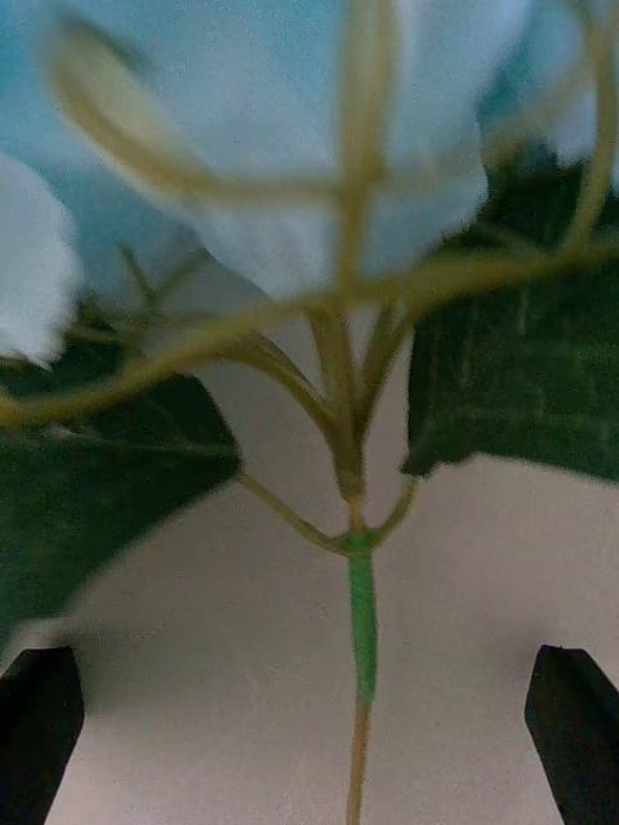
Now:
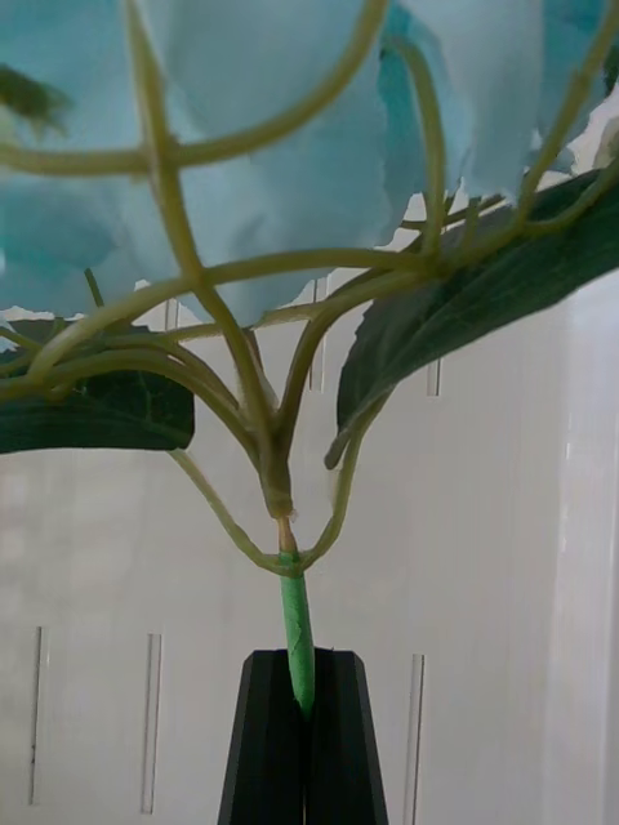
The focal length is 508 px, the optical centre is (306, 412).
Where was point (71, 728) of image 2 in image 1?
out of view
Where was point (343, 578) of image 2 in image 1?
out of view
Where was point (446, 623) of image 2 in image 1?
out of view
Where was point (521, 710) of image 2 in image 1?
out of view
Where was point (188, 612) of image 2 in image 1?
out of view
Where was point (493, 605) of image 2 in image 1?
out of view
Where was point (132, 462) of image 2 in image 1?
out of view
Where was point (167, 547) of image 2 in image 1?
out of view
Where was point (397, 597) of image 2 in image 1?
out of view
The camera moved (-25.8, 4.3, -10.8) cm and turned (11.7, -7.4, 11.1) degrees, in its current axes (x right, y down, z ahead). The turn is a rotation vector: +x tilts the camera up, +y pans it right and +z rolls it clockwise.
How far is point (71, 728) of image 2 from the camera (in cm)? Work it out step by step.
Same point in image 1: out of view, so can't triangulate
Estimated depth ~ 20.9 cm
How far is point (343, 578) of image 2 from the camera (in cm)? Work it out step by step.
Same point in image 1: out of view, so can't triangulate
Estimated depth ~ 20.6 cm
